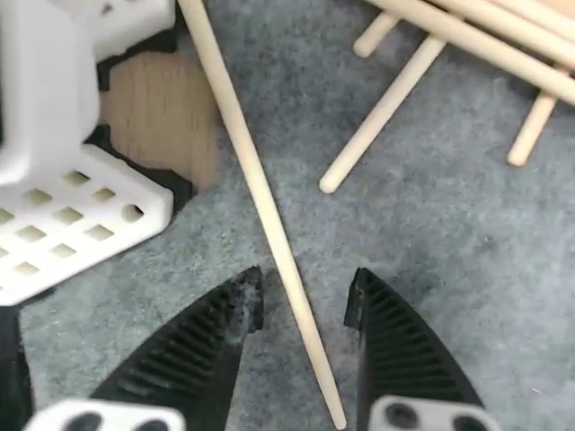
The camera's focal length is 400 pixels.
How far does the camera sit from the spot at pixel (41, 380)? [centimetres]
13.7 centimetres
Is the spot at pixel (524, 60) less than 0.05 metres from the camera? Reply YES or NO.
NO
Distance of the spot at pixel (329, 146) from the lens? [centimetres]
12.9 centimetres
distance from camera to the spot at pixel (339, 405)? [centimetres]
14.4 centimetres
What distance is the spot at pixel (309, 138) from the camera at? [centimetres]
12.8 centimetres
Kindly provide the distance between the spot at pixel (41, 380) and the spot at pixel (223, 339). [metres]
0.082 metres
